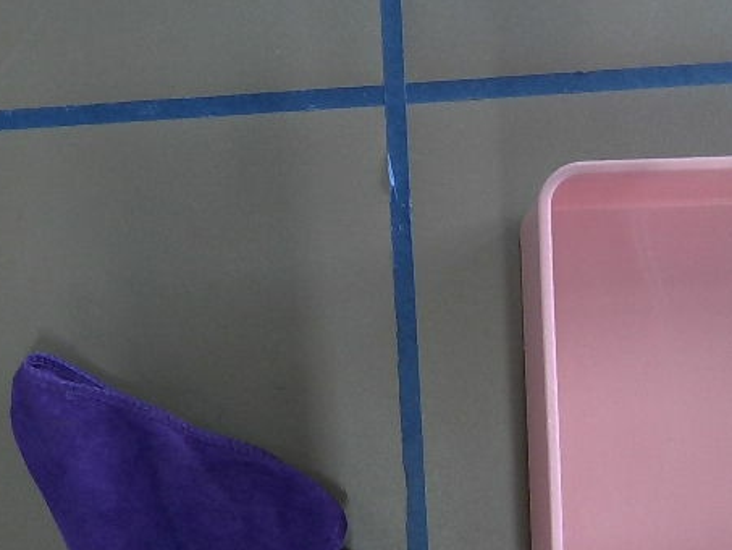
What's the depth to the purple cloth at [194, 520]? Somewhere near 363 mm.
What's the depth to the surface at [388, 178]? Somewhere near 361 mm.
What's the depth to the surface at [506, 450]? Somewhere near 363 mm.
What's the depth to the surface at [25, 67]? Somewhere near 369 mm.
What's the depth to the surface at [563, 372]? Somewhere near 358 mm.
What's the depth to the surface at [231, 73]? Somewhere near 363 mm.
